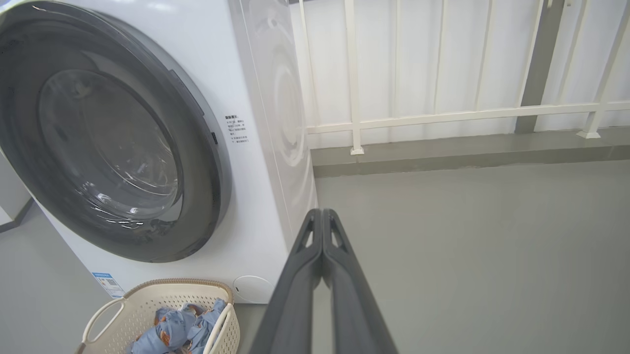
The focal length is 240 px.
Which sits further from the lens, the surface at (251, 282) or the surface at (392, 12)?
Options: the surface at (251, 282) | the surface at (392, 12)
the surface at (392, 12)
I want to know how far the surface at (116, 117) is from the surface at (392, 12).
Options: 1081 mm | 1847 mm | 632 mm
1081 mm
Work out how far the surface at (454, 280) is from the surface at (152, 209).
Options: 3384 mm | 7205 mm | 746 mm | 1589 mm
746 mm
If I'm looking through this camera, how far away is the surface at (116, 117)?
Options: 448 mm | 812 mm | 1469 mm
448 mm
